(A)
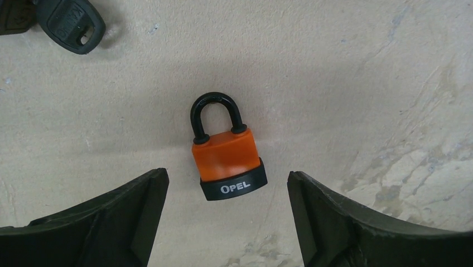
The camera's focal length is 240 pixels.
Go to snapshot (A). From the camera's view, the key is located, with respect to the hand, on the left.
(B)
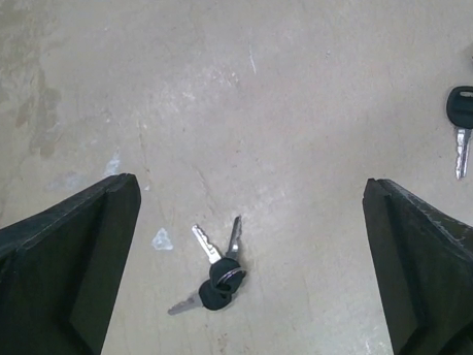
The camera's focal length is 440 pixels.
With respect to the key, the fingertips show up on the left side of the frame.
